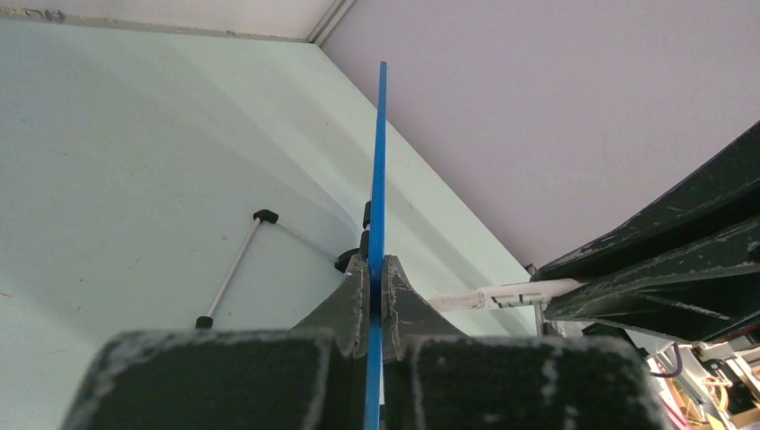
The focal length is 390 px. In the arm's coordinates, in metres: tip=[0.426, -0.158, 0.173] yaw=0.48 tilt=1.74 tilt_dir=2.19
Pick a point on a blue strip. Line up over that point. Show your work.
Blue strip: pixel (375, 257)
Where the gripper would land: (190, 423)
Offset right in the image ≈ -0.008 m, ignoring height (the point only appears right of the landing spot because of the viewpoint)
Offset up in the image ≈ -0.006 m, ignoring height (the point only appears above the landing spot because of the viewpoint)
Image right, in the arm's axes = (cos(yaw), sin(yaw)) = (cos(0.48), sin(0.48)) = (0.887, 0.462)
Image up, in the arm's axes = (-sin(yaw), cos(yaw)) = (-0.462, 0.887)
Move = offset right × image right + offset up × image up = -0.008 × (0.887, 0.462) + (-0.006) × (-0.462, 0.887) = (-0.004, -0.009) m
Goal = tip + move = (0.426, -0.158) + (-0.004, -0.009) = (0.422, -0.167) m
Length of the move = √((-0.004)² + (-0.009)²) = 0.010 m
Lined up before moving (within 0.02 m)? 0.010 < 0.02, so yes
